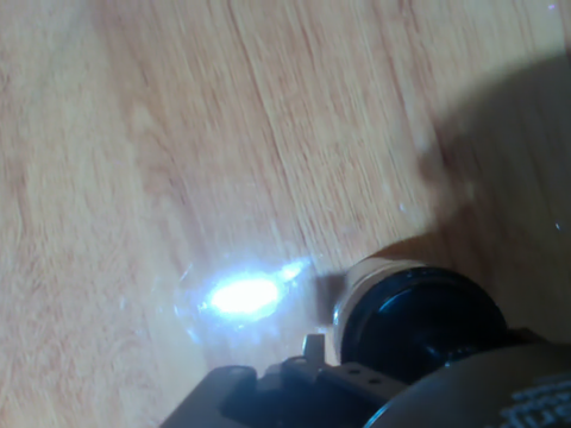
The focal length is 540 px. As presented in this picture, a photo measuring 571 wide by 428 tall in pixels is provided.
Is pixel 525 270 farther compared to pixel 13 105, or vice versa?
pixel 13 105

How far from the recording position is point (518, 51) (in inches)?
12.25

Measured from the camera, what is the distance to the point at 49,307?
0.323 metres

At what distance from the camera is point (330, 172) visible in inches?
12.39

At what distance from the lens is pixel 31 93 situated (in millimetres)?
330

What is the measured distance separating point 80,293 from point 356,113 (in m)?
0.192

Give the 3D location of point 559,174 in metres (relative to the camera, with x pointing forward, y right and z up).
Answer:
(0.305, 0.160, 0.023)

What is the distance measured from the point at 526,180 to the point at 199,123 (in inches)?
7.67

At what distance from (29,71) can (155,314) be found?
161 millimetres

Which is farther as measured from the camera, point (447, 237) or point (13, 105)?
point (13, 105)

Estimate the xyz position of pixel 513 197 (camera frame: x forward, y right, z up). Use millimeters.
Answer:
(306, 133, 9)

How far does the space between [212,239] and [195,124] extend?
2.70 inches

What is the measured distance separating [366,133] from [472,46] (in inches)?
3.20

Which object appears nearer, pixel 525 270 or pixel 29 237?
pixel 525 270

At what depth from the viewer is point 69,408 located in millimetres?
318

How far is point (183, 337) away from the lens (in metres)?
0.316

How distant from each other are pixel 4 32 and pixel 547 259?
13.64 inches

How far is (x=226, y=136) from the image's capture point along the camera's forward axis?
1.050ft

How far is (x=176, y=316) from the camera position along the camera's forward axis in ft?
1.039

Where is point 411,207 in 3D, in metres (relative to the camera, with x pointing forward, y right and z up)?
(0.310, 0.073, 0.004)

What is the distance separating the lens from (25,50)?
33.1 centimetres
